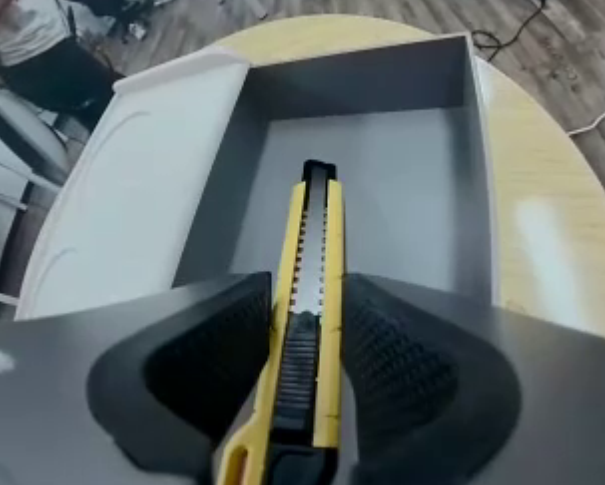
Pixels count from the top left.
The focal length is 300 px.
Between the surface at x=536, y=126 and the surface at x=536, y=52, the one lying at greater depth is the surface at x=536, y=52.
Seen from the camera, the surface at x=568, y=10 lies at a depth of 594 millimeters.
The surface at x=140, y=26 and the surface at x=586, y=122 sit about 3163 millimeters from each other.
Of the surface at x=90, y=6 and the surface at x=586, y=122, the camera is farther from the surface at x=90, y=6.
